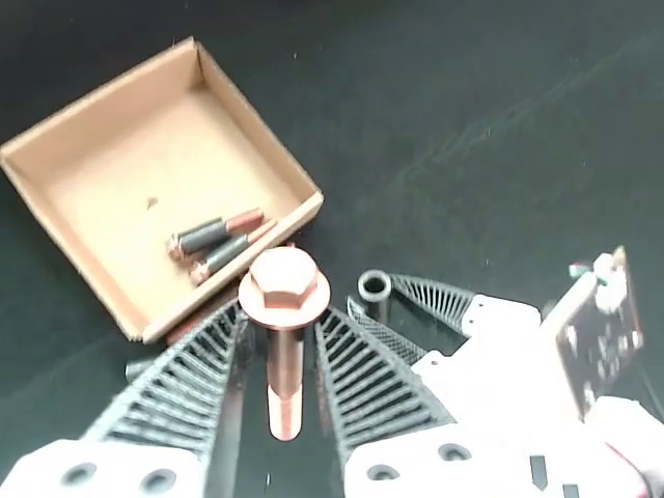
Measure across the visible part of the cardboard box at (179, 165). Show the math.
True size ≈ 16.1 cm
Edges: (65, 253), (253, 109)
Size in pixels = √((253 - 65)² + (253 - 109)²) = 237 px
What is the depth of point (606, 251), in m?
0.42
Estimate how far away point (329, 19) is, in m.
0.43
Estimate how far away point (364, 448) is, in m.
0.08
